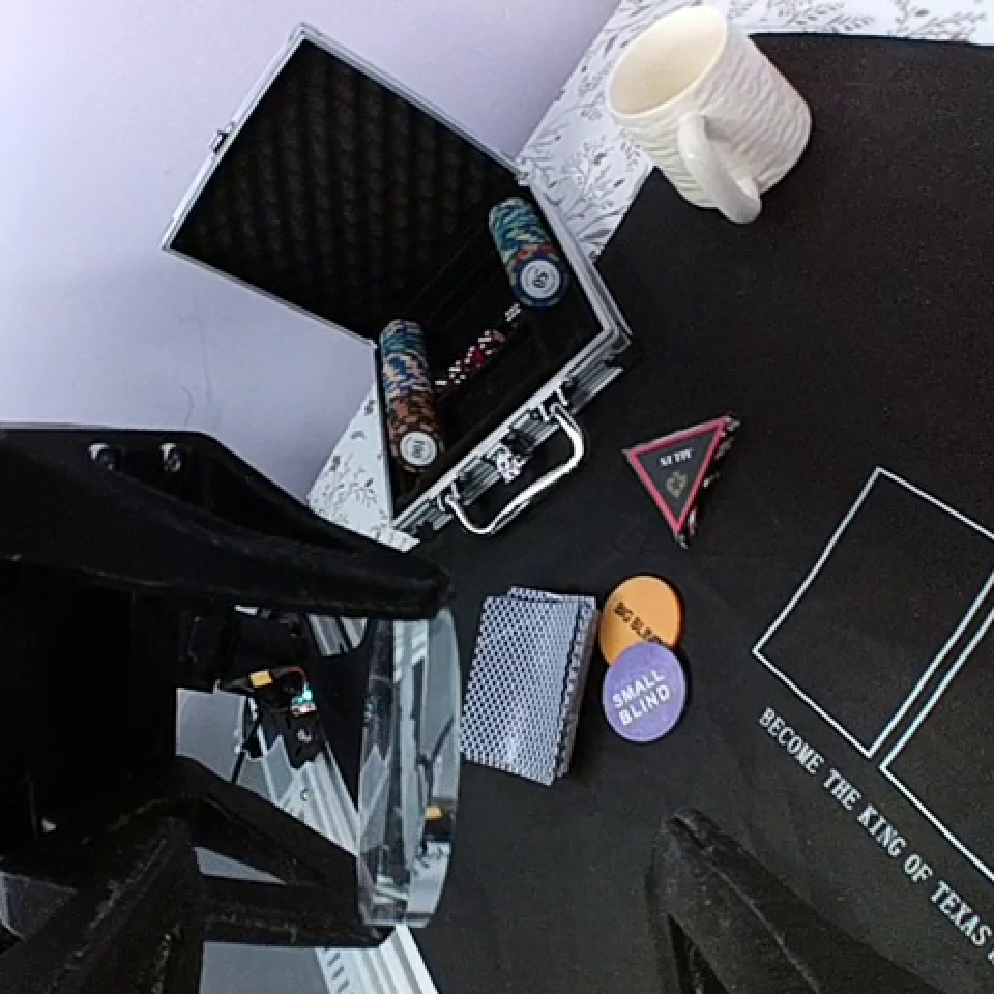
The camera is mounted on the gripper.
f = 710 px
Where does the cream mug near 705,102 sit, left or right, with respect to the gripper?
From what I can see, right.
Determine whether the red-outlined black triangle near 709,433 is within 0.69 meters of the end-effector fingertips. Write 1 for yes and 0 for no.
1
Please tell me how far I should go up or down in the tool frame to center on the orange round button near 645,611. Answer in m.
You'd move 0.10 meters down.
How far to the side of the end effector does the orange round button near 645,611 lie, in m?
Roughly 0.11 meters to the right.
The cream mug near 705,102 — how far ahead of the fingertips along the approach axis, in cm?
Close to 30 centimeters.
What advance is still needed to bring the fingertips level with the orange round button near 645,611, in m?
Estimated 0.21 meters.
